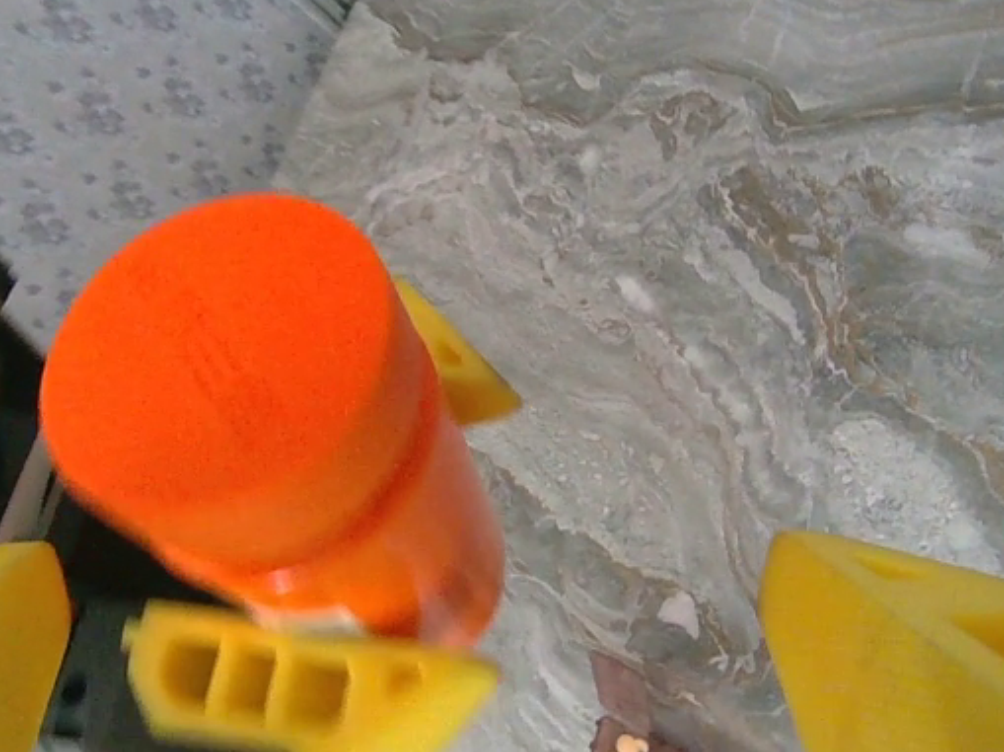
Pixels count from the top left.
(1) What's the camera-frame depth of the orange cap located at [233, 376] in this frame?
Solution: About 9.5 cm.
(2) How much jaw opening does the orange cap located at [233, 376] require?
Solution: About 5.0 cm.
